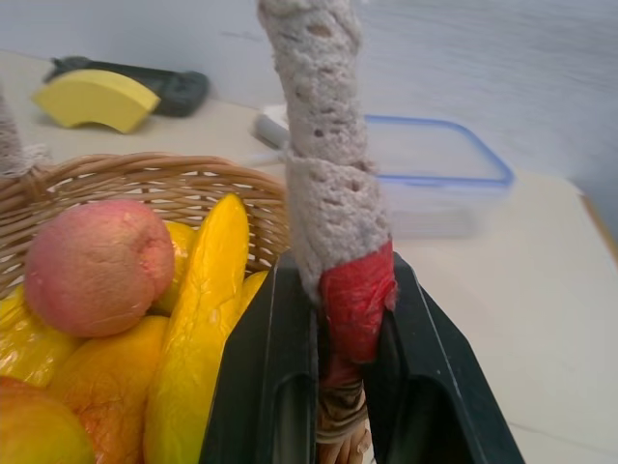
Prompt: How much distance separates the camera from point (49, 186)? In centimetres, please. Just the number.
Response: 20.4

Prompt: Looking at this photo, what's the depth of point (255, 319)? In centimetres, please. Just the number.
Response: 6.3

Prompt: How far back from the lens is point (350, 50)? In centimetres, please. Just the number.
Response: 6.1

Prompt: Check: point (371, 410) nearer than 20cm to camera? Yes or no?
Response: Yes

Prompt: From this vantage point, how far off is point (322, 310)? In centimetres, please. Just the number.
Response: 6.5

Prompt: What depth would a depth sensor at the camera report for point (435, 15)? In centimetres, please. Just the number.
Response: 49.8

